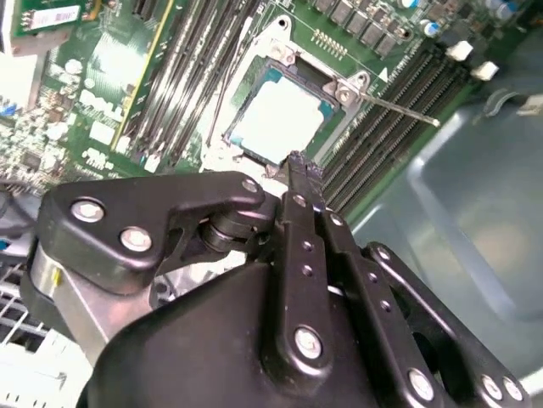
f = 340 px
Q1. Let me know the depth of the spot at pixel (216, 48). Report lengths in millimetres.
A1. 188 millimetres.

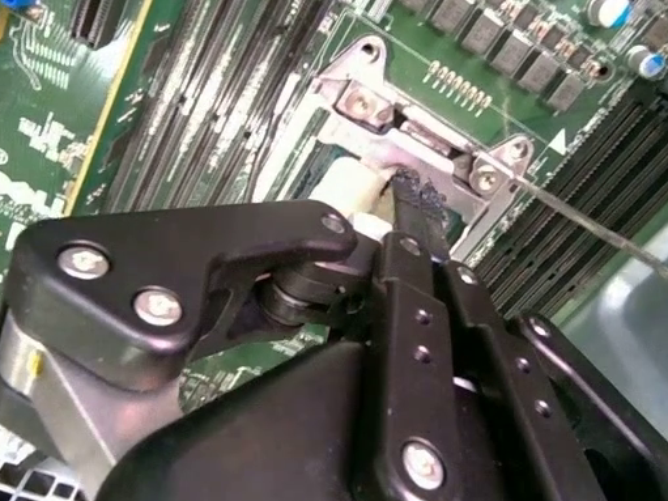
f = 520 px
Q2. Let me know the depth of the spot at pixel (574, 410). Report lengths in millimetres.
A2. 101 millimetres.

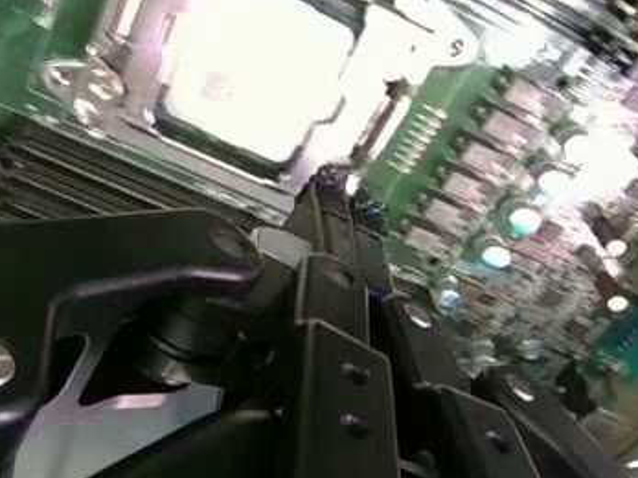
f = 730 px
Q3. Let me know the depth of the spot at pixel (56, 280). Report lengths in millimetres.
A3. 84 millimetres.

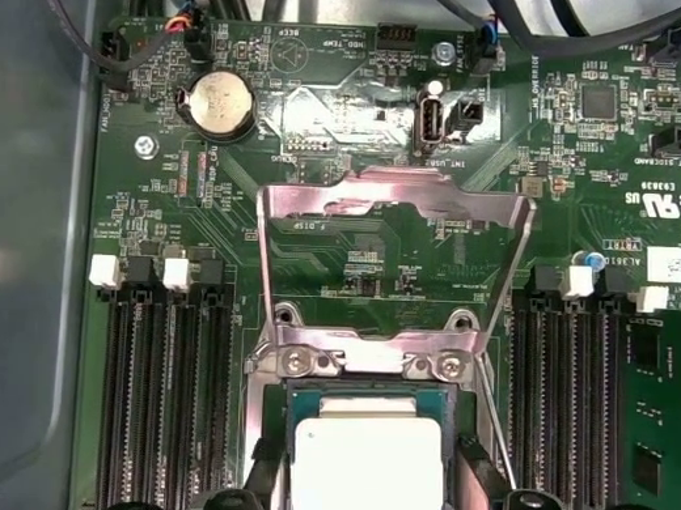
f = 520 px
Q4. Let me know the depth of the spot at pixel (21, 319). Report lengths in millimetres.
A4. 133 millimetres.

